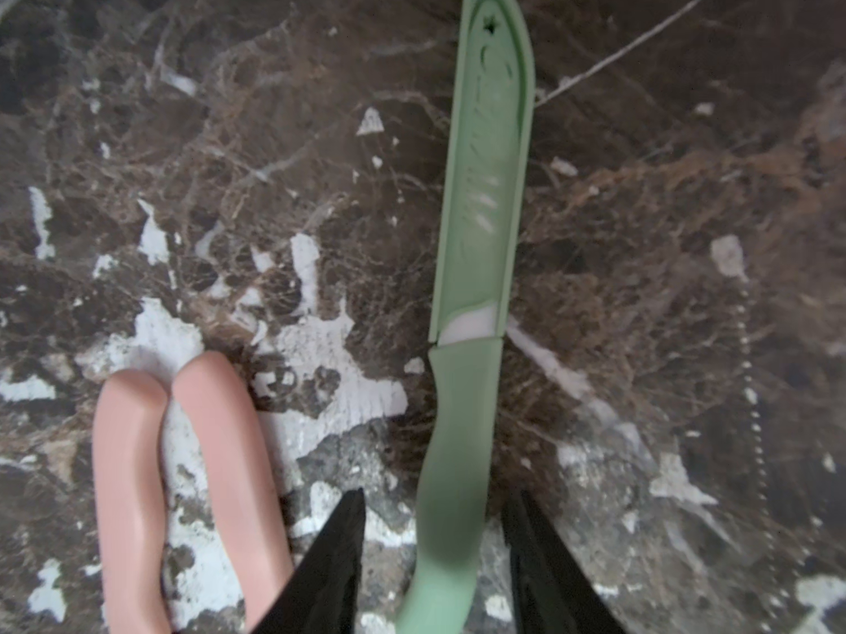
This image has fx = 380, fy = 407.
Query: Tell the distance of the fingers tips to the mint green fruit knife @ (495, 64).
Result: 10.4 cm
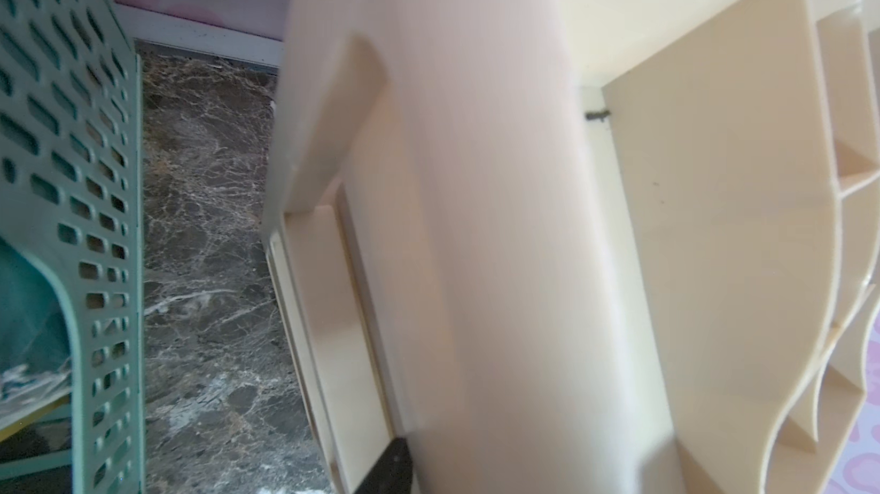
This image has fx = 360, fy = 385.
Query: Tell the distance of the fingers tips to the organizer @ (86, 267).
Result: 19.1 cm
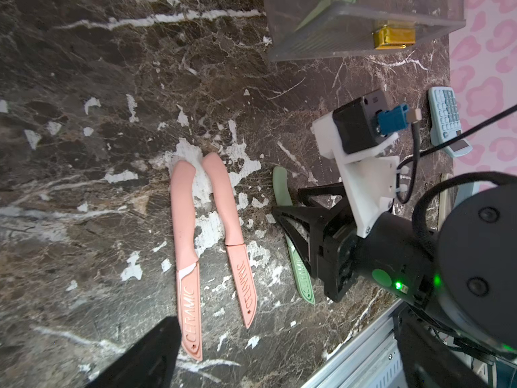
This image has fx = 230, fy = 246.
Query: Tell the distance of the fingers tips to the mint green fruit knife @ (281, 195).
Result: 17.4 cm
